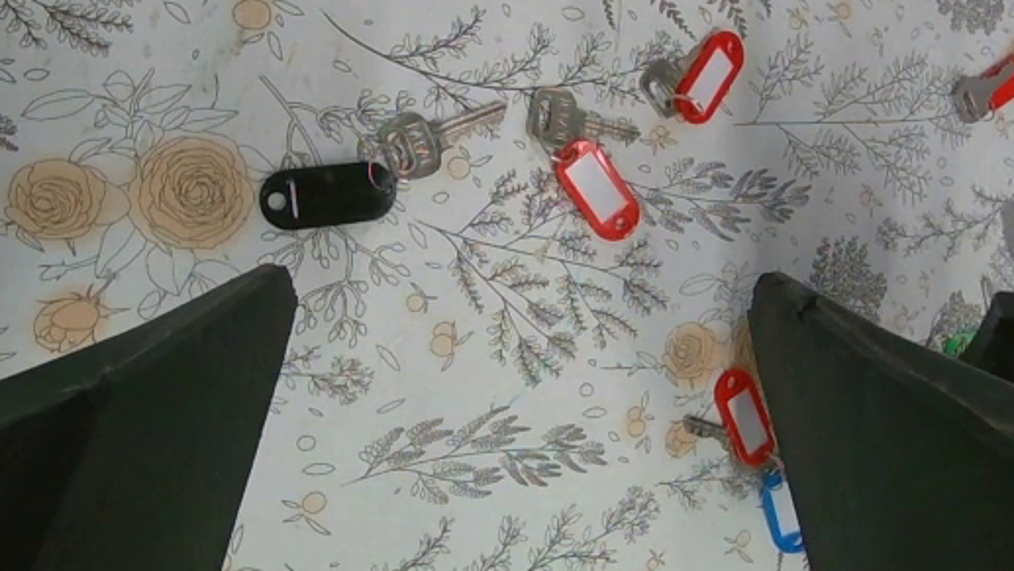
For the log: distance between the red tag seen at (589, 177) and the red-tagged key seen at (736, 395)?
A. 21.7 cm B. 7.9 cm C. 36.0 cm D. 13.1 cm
D. 13.1 cm

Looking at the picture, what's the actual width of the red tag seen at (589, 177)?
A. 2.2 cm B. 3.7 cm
A. 2.2 cm

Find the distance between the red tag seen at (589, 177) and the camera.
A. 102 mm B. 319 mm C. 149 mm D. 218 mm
B. 319 mm

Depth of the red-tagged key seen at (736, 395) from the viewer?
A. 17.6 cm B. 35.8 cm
B. 35.8 cm

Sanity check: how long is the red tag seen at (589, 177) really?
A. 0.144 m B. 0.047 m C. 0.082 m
B. 0.047 m

